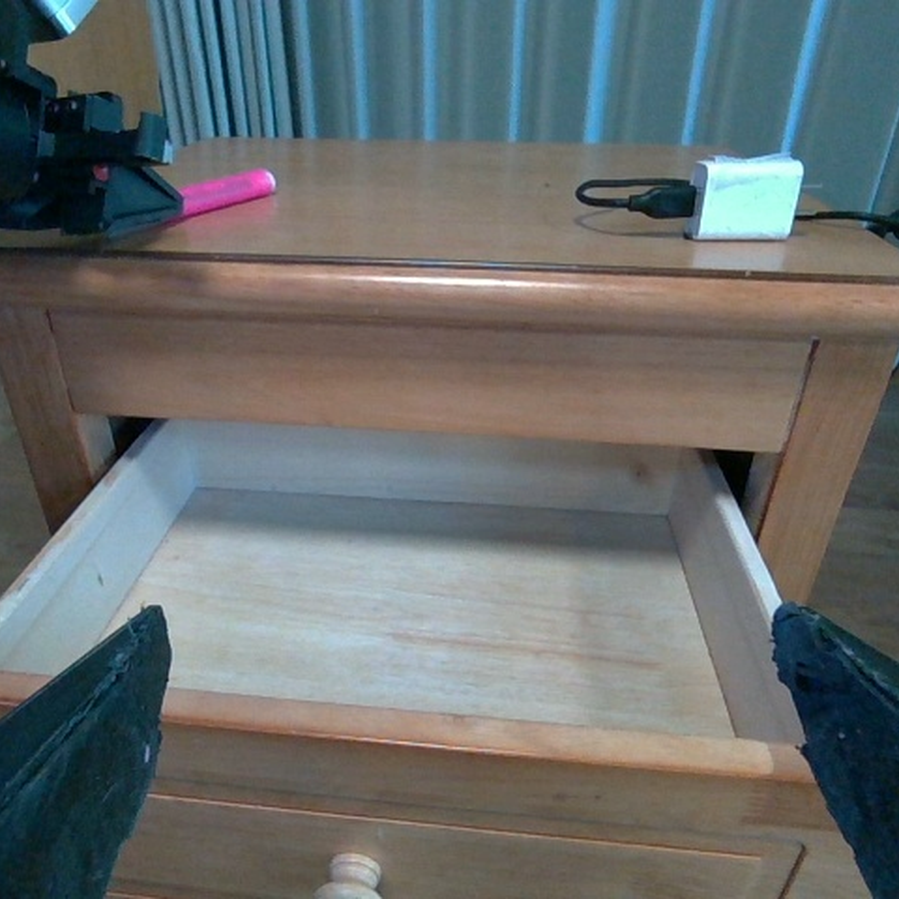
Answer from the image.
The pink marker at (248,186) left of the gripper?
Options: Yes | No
Yes
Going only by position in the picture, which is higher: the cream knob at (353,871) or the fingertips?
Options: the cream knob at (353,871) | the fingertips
the fingertips
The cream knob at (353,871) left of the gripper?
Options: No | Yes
Yes
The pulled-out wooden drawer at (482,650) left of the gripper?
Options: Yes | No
No
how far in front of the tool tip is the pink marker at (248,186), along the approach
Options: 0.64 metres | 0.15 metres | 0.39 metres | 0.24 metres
0.39 metres
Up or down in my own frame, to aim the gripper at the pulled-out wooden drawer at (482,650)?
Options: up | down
down
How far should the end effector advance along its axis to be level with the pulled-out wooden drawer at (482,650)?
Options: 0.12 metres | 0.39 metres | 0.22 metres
0.22 metres
